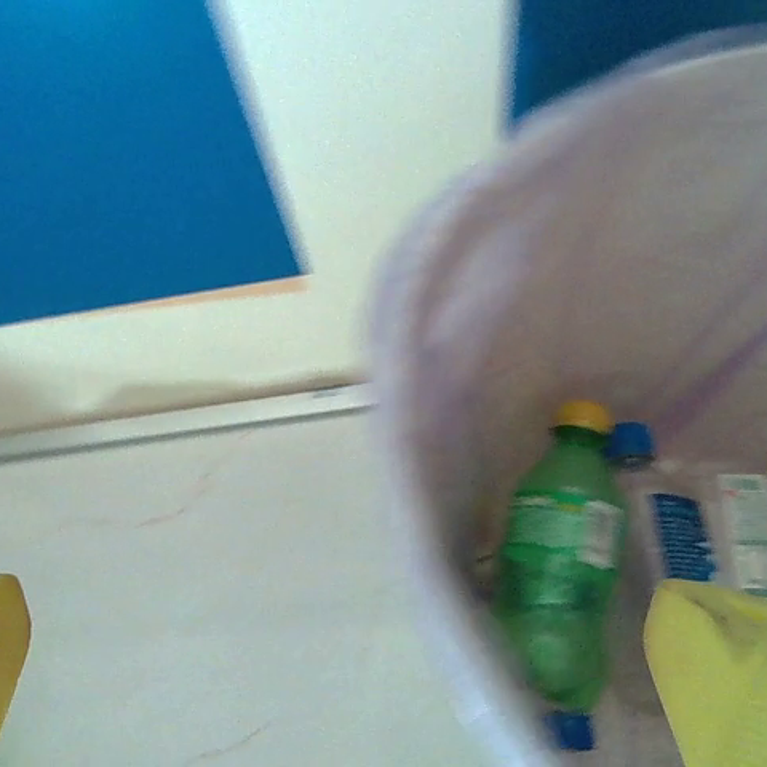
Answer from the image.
In this image, the closer of the green bottle and the ribbed blue cap at (x=630, y=443) to the gripper's fingertips is the green bottle.
Horizontally, the gripper falls on this side of the bin at (x=641, y=262) in the photo: left
Considering only the image's vertical axis, the way the bin at (x=641, y=262) lies from the green bottle is up.
